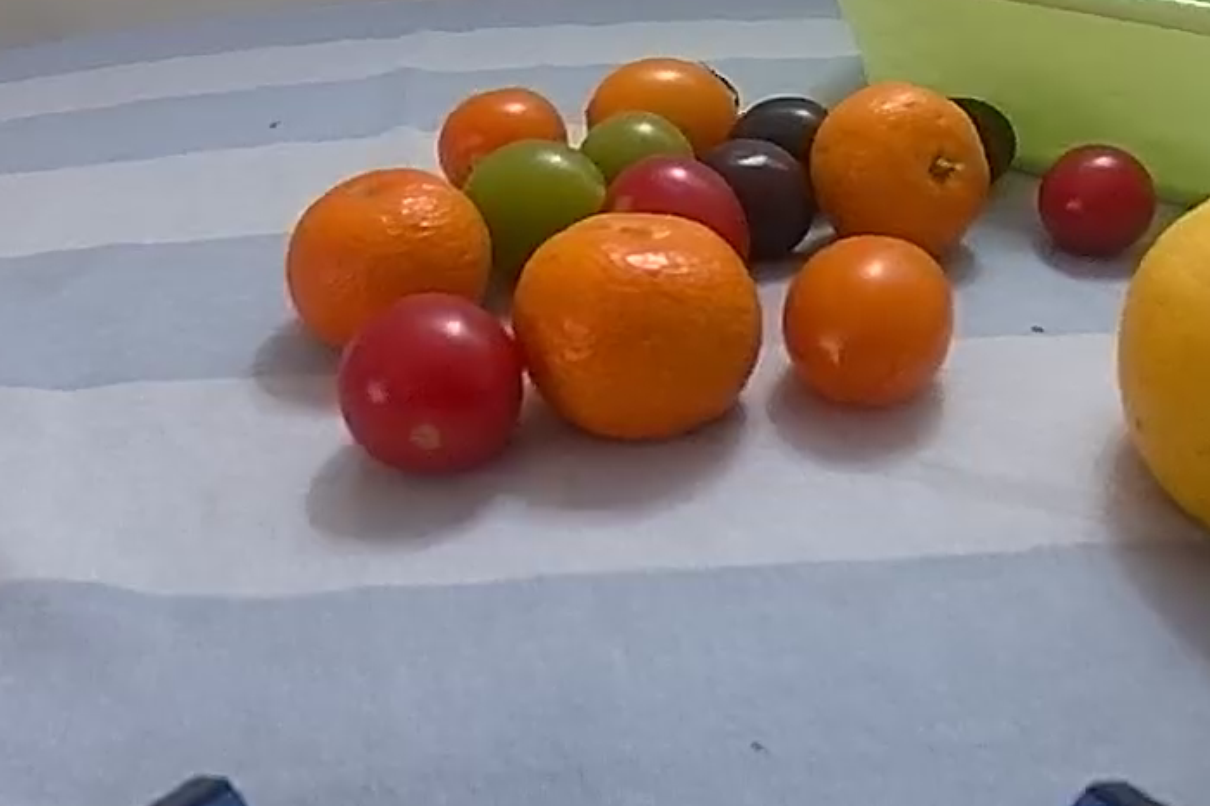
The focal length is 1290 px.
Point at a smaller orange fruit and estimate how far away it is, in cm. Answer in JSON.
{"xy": [865, 319], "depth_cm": 21.5}
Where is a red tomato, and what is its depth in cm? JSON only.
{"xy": [433, 384], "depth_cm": 19.8}
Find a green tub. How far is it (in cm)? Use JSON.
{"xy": [1164, 47], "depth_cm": 26.3}
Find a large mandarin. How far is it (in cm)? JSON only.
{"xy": [636, 327], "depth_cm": 20.4}
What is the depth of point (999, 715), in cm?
16.9
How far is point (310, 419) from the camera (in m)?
0.224
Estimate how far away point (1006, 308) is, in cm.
25.5
